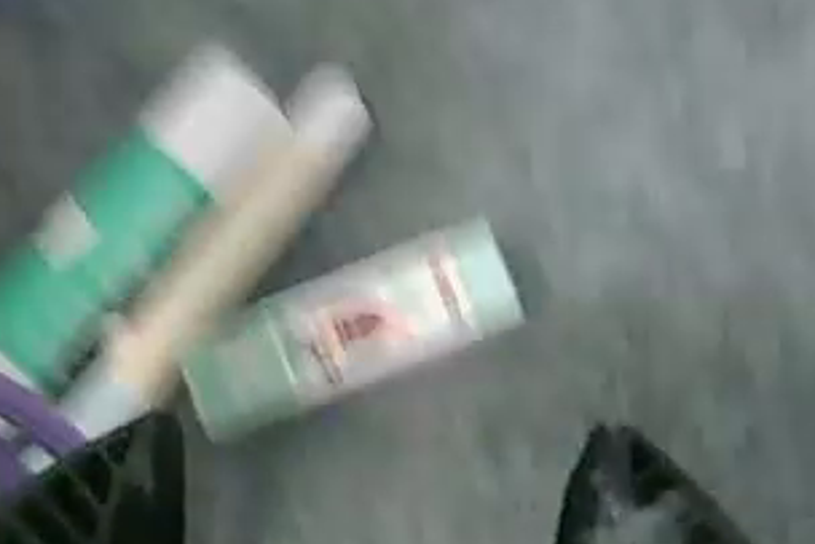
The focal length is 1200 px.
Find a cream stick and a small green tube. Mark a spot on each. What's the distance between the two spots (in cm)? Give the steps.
Cream stick: at (234, 234), depth ~ 22.3 cm
Small green tube: at (355, 330), depth ~ 20.6 cm
Gap in the image plane ~ 2.7 cm
Depth gap = 22.3 - 20.6 = 1.7 cm
Distance = sqrt(gap in the image plane**2 + depth gap**2) = sqrt(2.7**2 + 1.7**2) = 3.2 cm
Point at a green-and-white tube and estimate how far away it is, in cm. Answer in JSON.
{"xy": [103, 239], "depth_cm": 21.9}
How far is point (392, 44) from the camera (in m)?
0.242
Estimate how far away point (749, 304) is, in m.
0.213
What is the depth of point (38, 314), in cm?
21.7
